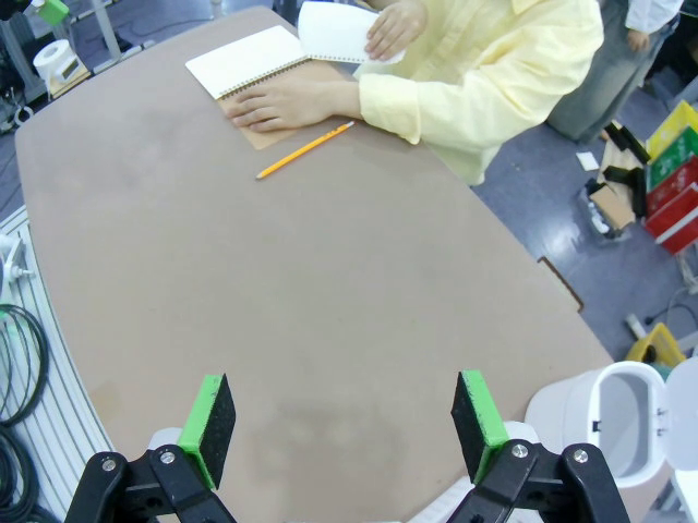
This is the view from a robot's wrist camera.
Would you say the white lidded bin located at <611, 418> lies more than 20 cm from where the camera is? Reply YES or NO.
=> YES
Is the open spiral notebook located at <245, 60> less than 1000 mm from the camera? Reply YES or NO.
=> YES
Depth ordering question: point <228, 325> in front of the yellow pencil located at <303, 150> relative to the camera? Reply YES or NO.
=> YES
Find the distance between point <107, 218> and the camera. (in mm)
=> around 490 mm
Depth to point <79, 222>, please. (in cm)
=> around 48.3 cm
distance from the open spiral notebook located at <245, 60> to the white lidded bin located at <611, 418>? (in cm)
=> around 81.0 cm
